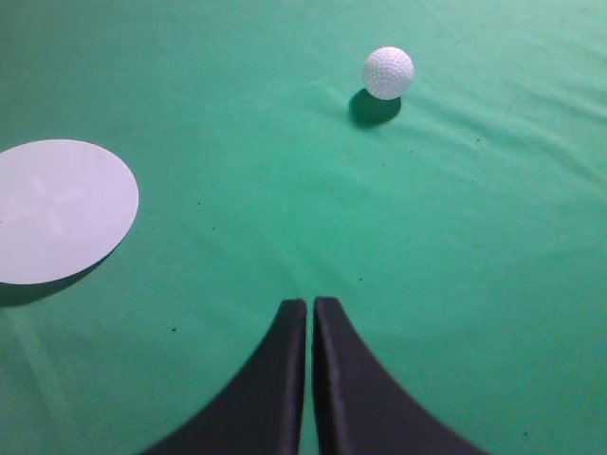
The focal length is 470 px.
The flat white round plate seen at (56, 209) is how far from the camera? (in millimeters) around 323 mm
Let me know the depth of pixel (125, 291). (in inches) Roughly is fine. around 12 in
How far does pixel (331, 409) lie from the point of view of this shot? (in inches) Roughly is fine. around 3 in
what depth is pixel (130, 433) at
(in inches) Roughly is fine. around 10 in
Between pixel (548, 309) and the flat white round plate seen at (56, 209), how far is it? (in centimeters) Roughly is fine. around 33 cm
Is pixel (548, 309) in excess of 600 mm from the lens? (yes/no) no
